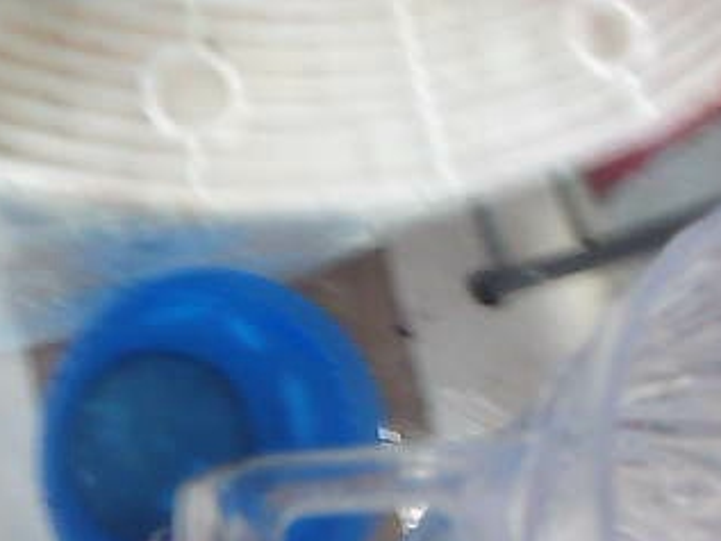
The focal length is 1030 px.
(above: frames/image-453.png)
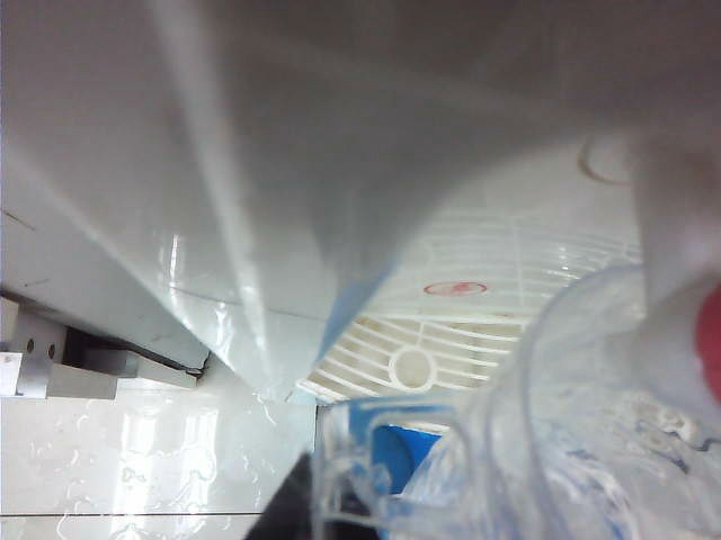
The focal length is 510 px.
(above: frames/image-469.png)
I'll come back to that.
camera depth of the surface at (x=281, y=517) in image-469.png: 8 centimeters
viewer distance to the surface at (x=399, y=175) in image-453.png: 27 centimeters
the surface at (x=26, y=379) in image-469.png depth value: 27 centimeters
